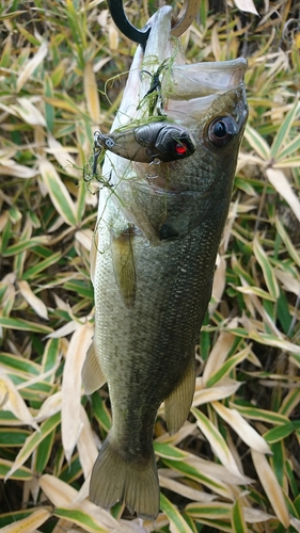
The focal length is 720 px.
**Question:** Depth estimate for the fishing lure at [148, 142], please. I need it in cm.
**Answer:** Roughly 40.3 cm from the viewpoint.

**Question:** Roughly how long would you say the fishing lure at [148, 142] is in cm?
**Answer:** around 5.6 cm

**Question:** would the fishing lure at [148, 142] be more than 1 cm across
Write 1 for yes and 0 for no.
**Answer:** 1

